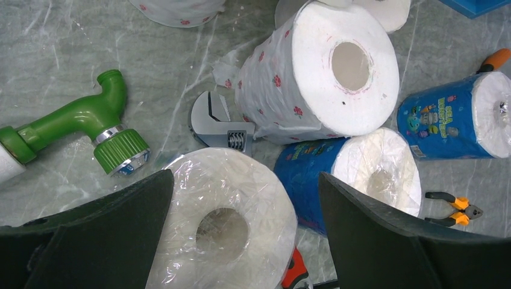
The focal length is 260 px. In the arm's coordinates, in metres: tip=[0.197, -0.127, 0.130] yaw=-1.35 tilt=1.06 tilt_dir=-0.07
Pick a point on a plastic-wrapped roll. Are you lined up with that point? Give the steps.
Plastic-wrapped roll: pixel (223, 223)
Going straight down, the gripper lands at: (231, 175)
Gap right in the picture ≈ -0.004 m
Gap up in the picture ≈ -0.029 m
Picture right, in the arm's axes = (cos(yaw), sin(yaw)) = (cos(-1.35), sin(-1.35)) = (0.219, -0.976)
Picture up, in the arm's axes = (-sin(yaw), cos(yaw)) = (0.976, 0.219)
Move = gap right · picture right + gap up · picture up = -0.004 · (0.219, -0.976) + (-0.029) · (0.976, 0.219) = (-0.029, -0.002) m
New position = tip + move = (0.197, -0.127) + (-0.029, -0.002) = (0.168, -0.129) m
Length of the move = √((-0.029)² + (-0.002)²) = 0.029 m
Lined up (within 0.02 m)? 0.029 ≥ 0.02, so no
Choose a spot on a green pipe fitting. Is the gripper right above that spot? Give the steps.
Green pipe fitting: pixel (78, 120)
Going straight down, the gripper lands at: (231, 175)
Gap right in the picture ≈ -0.096 m
Gap up in the picture ≈ 0.041 m
Picture right, in the arm's axes = (cos(yaw), sin(yaw)) = (cos(-1.35), sin(-1.35)) = (0.219, -0.976)
Picture up, in the arm's axes = (-sin(yaw), cos(yaw)) = (0.976, 0.219)
Move = gap right · picture right + gap up · picture up = -0.096 · (0.219, -0.976) + 0.041 · (0.976, 0.219) = (0.019, 0.103) m
New position = tip + move = (0.197, -0.127) + (0.019, 0.103) = (0.216, -0.024) m
Length of the move = √(0.019² + 0.103²) = 0.105 m
Lined up (within 0.02 m)? 0.105 ≥ 0.02, so no
